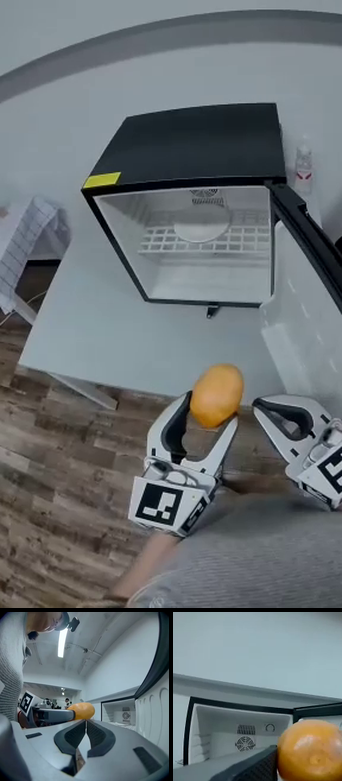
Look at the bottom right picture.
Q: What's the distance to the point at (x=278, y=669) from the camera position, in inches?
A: About 45.5 inches from the camera.
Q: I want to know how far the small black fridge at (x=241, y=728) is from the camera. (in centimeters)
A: Somewhere near 67.5 centimeters.
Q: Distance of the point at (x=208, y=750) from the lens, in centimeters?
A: It's roughly 61.9 centimeters from the lens.
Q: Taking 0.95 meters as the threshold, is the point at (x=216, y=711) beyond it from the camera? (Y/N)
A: N
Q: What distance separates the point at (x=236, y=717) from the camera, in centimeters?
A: Somewhere near 68.7 centimeters.
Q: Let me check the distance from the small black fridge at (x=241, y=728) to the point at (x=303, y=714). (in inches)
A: About 15.3 inches, straight-line.
